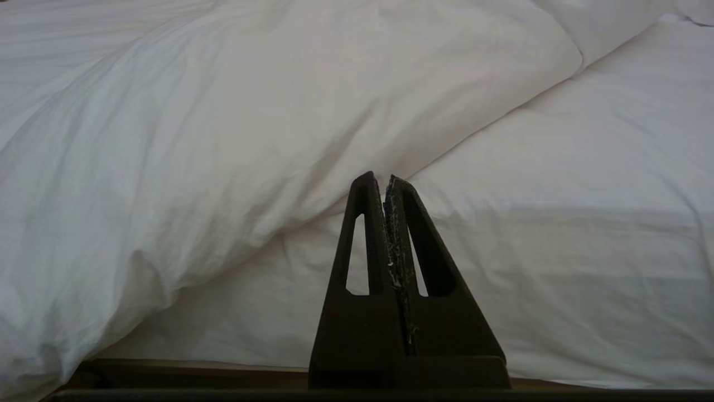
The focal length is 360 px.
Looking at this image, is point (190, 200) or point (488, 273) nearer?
point (190, 200)

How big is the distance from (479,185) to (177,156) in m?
0.253

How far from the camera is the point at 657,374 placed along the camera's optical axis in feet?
1.266

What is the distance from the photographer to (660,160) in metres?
0.329

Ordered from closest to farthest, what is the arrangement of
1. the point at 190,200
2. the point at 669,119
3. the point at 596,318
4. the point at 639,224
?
the point at 190,200, the point at 639,224, the point at 596,318, the point at 669,119

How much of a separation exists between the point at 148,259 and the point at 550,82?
433 mm

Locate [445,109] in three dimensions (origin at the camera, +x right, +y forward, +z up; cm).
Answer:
(7.7, 31.4, 8.1)

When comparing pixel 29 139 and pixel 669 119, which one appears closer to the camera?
pixel 29 139

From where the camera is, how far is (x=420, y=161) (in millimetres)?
317

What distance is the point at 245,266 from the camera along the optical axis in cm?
34.5

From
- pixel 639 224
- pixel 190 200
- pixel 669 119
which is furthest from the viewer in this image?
pixel 669 119

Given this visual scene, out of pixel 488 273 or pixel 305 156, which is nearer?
pixel 305 156

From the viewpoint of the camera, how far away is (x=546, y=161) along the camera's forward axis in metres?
0.331

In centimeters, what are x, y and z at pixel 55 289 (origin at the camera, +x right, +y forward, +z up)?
(-23.1, 27.4, -6.7)

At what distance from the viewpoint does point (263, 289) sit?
358 mm

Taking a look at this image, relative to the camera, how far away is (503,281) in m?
0.332

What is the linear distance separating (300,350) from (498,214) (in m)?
0.253

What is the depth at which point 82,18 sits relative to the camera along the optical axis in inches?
25.68

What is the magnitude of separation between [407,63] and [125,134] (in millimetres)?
247

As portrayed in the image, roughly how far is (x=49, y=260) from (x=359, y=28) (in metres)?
0.335

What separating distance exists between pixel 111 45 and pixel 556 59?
58.7 cm

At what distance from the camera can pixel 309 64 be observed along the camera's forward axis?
322 millimetres

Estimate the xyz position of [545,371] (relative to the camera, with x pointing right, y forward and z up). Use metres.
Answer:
(0.207, 0.396, -0.187)
